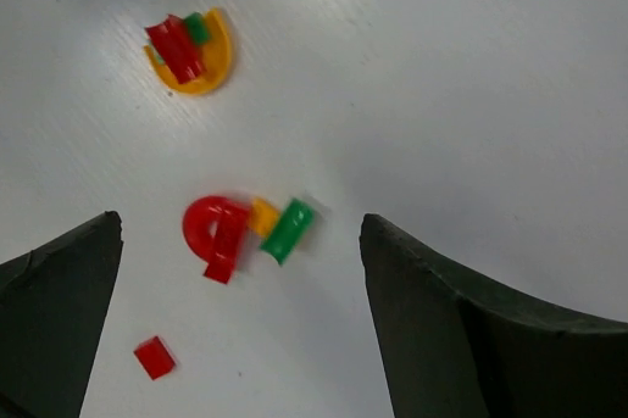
If a scanner bar swept this photo starting at its right side, which would it pass over later, the green brick at (285, 228) or the small red brick at (151, 358)?
Answer:
the small red brick
With a dark bar growing down from the image's top, would the small red brick at (151, 358) stay uncovered longer than the green brick at (285, 228)?
Answer:
yes
To set a cup at the far right of the pair in the image, next to which object should it go, the green brick at (285, 228) or the small red brick at (151, 358)?
Answer:
the green brick
